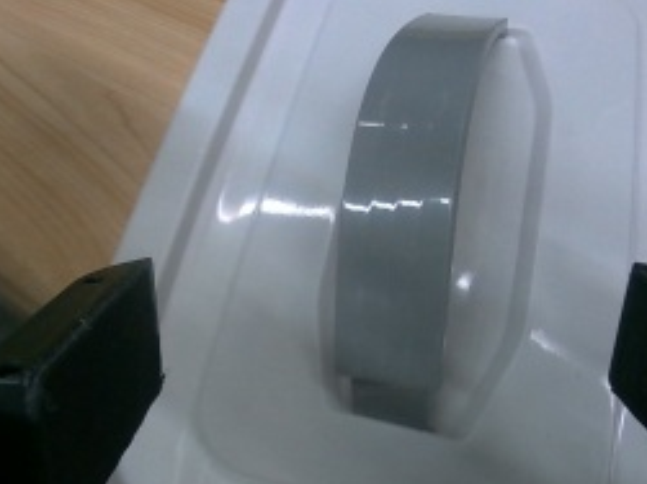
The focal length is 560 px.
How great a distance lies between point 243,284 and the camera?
0.16m

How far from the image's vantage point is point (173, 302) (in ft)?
0.51

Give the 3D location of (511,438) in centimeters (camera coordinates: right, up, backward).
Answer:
(4.7, -4.9, -13.6)

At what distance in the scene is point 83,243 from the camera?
174mm

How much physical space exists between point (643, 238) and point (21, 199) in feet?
0.61

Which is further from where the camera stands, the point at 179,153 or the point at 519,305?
the point at 179,153

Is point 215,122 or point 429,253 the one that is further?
point 215,122

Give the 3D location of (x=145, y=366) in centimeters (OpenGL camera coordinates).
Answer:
(-2.9, -2.0, -9.0)

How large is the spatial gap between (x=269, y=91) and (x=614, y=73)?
0.10 meters

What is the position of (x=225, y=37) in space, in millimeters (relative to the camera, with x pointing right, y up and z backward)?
(-33, 68, -190)

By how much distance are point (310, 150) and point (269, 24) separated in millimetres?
52

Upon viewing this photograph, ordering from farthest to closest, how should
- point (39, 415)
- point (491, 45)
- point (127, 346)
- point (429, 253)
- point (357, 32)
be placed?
point (357, 32) > point (491, 45) > point (429, 253) > point (127, 346) > point (39, 415)

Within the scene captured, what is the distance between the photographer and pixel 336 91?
7.14 inches

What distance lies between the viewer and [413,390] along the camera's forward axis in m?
0.12

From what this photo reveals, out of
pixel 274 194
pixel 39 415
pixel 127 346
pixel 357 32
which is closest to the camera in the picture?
pixel 39 415

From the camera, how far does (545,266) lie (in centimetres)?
15.3

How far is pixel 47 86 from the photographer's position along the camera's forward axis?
0.666 ft

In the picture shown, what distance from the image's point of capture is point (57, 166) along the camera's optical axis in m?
0.19

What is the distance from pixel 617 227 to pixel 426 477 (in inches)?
3.31

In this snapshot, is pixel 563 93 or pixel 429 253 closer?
pixel 429 253

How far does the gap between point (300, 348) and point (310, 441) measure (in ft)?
0.08

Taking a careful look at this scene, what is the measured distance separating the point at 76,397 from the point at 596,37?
6.93 inches

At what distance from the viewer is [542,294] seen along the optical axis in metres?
0.15
